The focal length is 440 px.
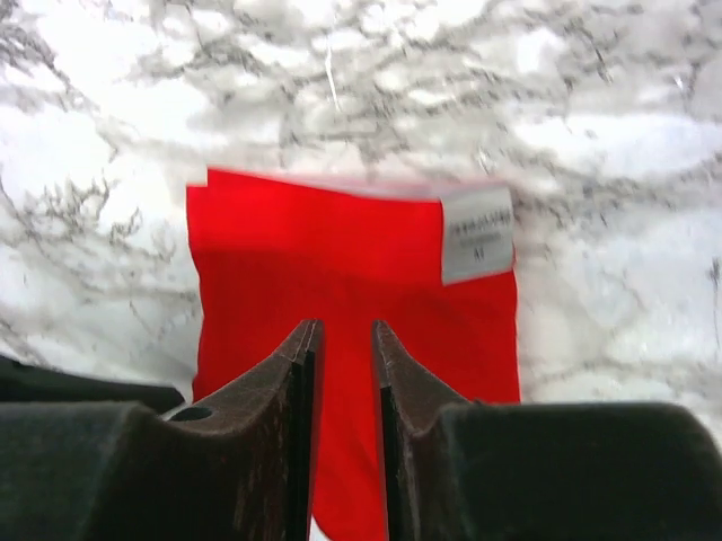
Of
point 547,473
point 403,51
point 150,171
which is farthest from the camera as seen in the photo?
point 150,171

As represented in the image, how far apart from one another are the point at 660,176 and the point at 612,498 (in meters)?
0.180

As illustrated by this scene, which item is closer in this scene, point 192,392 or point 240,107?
point 240,107

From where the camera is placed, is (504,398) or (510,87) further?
(504,398)

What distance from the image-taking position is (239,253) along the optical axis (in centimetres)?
23.0

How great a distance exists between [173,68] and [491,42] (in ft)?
0.522

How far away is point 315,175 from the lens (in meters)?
0.217

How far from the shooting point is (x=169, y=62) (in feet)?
0.743

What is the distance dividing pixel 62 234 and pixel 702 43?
0.350 meters

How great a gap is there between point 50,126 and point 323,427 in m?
0.244

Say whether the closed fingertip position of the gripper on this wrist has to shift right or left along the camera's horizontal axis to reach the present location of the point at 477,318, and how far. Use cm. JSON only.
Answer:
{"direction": "right", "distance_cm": 5.7}

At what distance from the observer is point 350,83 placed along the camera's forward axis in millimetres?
199

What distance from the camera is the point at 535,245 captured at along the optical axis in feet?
0.631

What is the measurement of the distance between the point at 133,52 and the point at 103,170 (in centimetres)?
7.2

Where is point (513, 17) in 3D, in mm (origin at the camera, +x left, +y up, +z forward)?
(-58, 100, 171)

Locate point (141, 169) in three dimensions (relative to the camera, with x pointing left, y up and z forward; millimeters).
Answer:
(128, 60, 252)

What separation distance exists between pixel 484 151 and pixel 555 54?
4.4 centimetres

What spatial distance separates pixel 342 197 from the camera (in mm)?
200

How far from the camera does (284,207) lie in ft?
0.700

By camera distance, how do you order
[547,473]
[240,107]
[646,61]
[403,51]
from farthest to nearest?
[240,107]
[403,51]
[646,61]
[547,473]

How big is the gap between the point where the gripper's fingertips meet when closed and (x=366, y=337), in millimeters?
77

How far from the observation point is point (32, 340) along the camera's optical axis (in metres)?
0.332

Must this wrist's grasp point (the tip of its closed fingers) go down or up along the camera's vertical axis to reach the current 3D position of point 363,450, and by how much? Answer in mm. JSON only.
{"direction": "down", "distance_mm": 77}

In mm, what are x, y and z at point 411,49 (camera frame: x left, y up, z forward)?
(-20, 96, 187)

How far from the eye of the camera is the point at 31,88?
26.3 cm

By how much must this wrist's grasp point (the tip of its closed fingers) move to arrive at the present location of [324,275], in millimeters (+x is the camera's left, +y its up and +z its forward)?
(14, 19, 69)

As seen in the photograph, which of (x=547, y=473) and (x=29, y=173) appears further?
(x=29, y=173)
